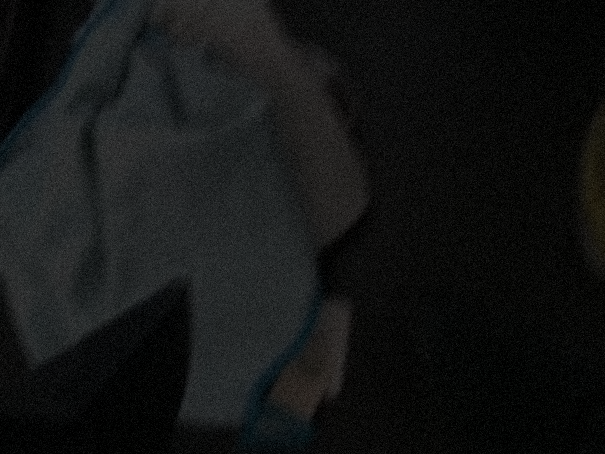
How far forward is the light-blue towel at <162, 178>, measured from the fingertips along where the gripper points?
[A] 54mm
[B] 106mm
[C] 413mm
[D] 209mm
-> B
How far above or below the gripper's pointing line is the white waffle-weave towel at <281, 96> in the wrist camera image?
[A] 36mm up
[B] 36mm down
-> A
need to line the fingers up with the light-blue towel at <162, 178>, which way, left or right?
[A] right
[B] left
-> B
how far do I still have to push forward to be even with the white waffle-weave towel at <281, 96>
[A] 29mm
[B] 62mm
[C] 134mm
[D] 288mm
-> C
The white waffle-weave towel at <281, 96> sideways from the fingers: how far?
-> 2mm to the left
